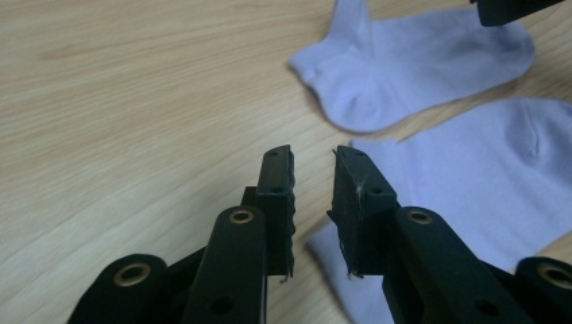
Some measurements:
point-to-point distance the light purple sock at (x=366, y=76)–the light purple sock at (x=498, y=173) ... 0.094 m
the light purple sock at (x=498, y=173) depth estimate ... 0.165 m
